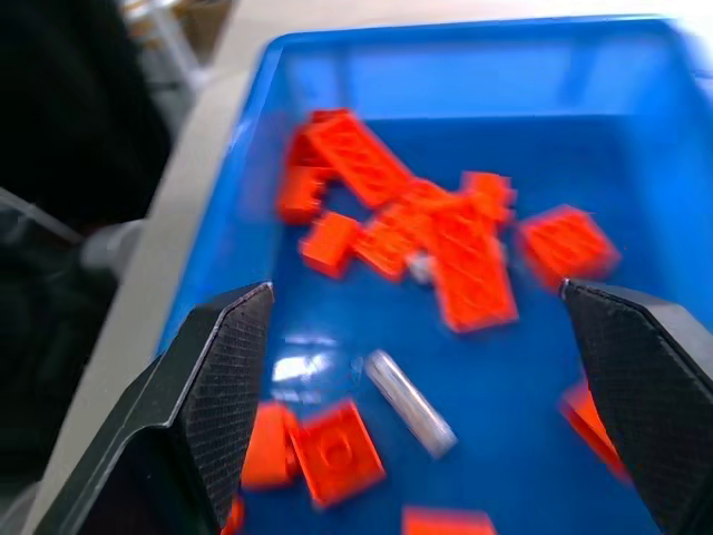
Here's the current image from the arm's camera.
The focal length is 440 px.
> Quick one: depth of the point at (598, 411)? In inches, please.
~3.4 inches.
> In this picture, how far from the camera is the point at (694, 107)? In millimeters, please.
~194 millimeters.
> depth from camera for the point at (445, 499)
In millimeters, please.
~167 millimeters.
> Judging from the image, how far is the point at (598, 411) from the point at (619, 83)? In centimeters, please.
~22.5 centimeters.
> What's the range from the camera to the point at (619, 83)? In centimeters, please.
~24.1 centimeters.
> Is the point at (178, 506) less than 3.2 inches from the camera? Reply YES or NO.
YES.
